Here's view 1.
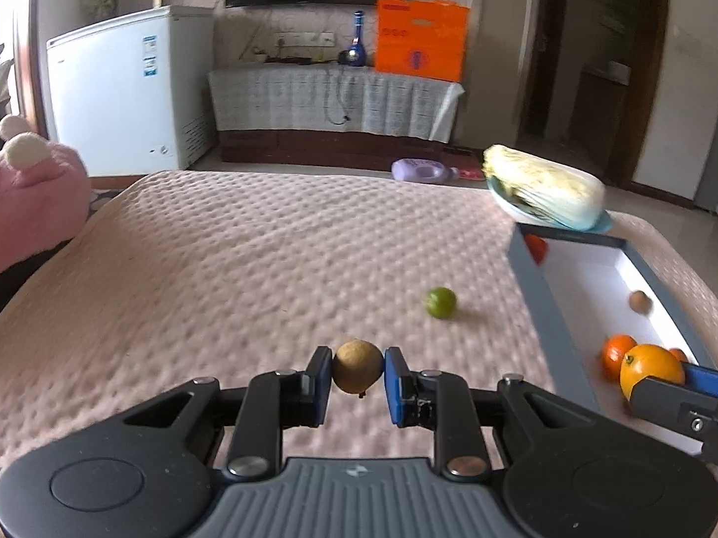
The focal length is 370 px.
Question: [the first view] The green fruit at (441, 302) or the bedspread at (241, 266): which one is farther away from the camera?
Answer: The bedspread

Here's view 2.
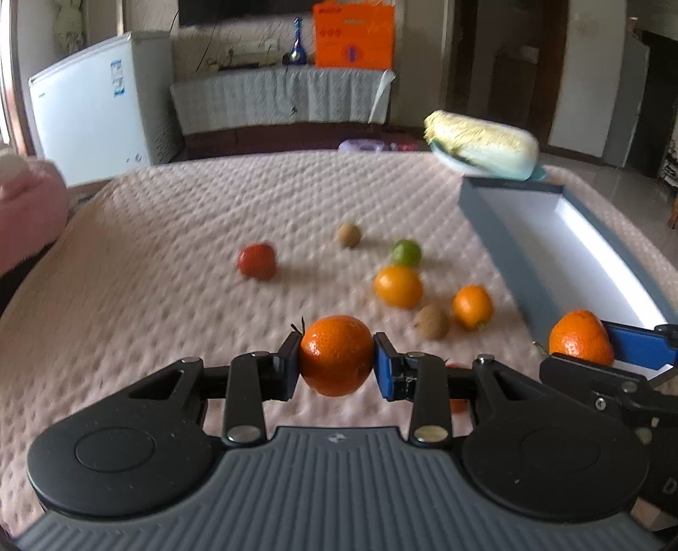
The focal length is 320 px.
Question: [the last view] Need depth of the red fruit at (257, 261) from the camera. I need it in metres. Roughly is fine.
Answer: About 0.26m

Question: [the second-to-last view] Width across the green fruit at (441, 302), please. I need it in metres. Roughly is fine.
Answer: About 0.03m

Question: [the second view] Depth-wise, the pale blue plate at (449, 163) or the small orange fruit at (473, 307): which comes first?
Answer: The small orange fruit

